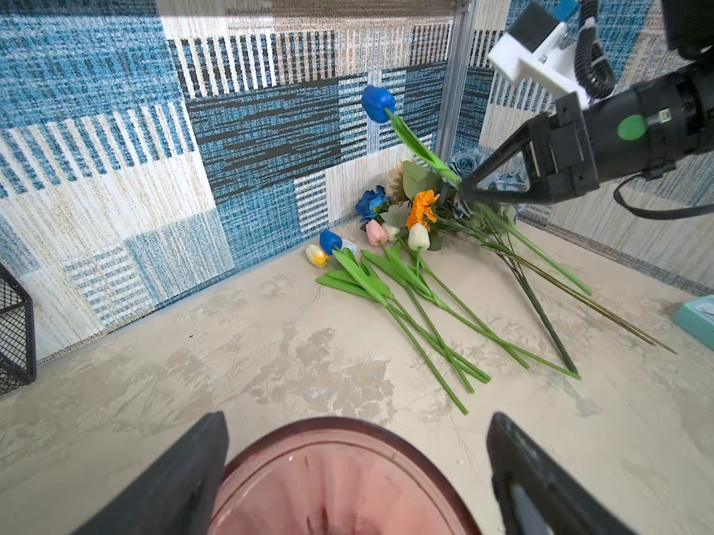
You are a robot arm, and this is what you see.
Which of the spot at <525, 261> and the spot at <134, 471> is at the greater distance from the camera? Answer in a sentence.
I'd go with the spot at <525, 261>.

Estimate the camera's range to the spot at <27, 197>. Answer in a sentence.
Its depth is about 32.5 cm.

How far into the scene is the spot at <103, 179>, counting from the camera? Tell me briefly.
36.2 cm.

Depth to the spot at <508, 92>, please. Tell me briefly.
Roughly 61.6 cm.

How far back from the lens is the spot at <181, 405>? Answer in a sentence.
Its depth is about 34.5 cm.

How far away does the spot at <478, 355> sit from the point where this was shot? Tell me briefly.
Roughly 39.5 cm from the viewpoint.

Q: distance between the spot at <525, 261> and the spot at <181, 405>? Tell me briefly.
52.5 cm or so.

